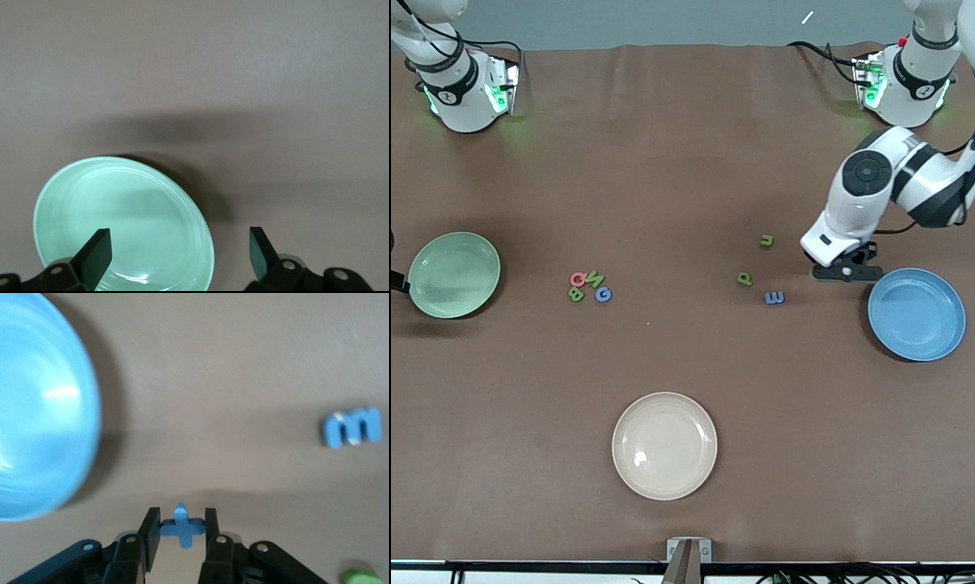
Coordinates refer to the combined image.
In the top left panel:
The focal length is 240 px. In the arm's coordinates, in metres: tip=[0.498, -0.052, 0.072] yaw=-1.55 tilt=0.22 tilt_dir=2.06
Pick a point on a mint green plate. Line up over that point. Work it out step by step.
Mint green plate: pixel (122, 224)
Going straight down, the gripper lands at: (193, 202)
Gap right in the picture ≈ -0.086 m
Gap up in the picture ≈ -0.045 m
Picture right, in the arm's axes = (cos(yaw), sin(yaw)) = (cos(-1.55), sin(-1.55)) = (0.021, -1.000)
Picture up, in the arm's axes = (-sin(yaw), cos(yaw)) = (1.000, 0.021)
Move = gap right × picture right + gap up × picture up = -0.086 × (0.021, -1.000) + (-0.045) × (1.000, 0.021) = (-0.047, 0.085) m
New position = tip + move = (0.498, -0.052) + (-0.047, 0.085) = (0.451, 0.033) m
Length of the move = √((-0.047)² + 0.085²) = 0.097 m
Lined up before the move (within 0.02 m)? 0.097 ≥ 0.02, so no
